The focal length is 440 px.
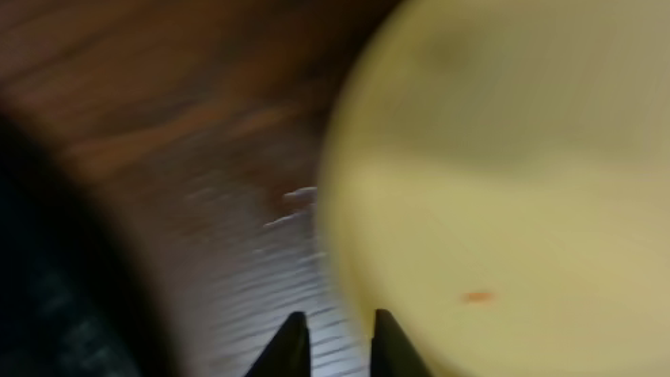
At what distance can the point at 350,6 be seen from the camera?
5.92 inches

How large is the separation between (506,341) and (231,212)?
0.114 meters

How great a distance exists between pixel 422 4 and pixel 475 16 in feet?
0.060

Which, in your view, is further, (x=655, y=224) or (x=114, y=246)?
(x=114, y=246)

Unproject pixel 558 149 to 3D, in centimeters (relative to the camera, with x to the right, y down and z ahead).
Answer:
(7.7, -1.3, 15.2)

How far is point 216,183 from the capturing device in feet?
0.543

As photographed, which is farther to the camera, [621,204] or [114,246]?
[114,246]

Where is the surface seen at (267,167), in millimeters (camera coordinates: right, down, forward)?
(-25, -8, 162)

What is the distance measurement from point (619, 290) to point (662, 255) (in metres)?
0.019

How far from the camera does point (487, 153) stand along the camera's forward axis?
154 mm

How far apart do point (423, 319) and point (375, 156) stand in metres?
0.064

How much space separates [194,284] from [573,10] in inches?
6.60

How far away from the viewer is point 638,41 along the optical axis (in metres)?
0.144

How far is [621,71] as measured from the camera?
14.6 cm

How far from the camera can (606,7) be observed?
0.143 m

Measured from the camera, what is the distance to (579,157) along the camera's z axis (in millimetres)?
151

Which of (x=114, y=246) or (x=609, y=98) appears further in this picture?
(x=114, y=246)

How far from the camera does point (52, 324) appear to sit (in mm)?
179

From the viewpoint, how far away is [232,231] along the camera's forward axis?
168 mm

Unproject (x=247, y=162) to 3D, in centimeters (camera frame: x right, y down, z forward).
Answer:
(-3.2, -1.0, 16.3)

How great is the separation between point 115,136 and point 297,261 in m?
0.084
